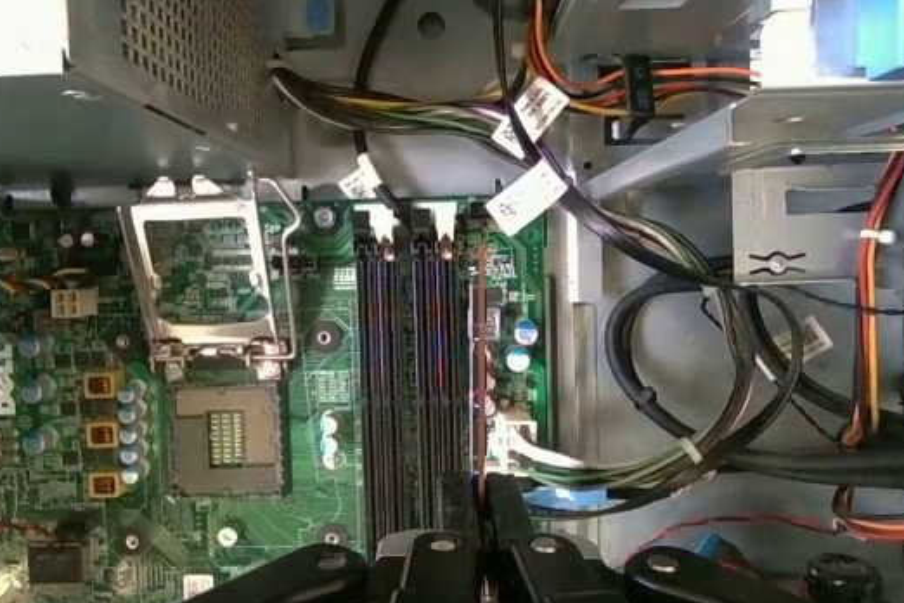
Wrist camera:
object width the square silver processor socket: 4.0 centimeters
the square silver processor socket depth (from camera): 25.2 centimeters
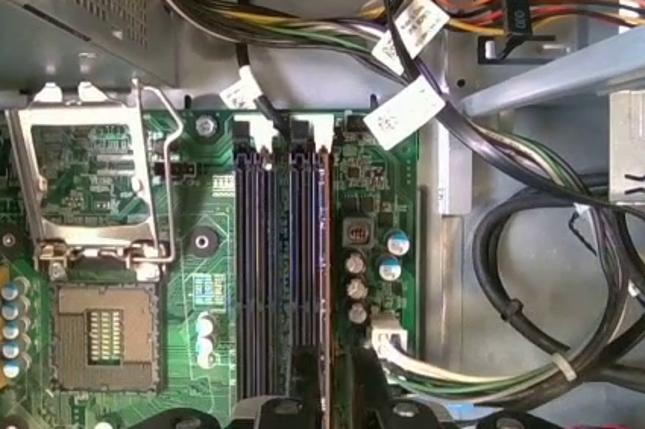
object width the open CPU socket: 3.9 centimeters
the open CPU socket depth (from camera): 22.9 centimeters
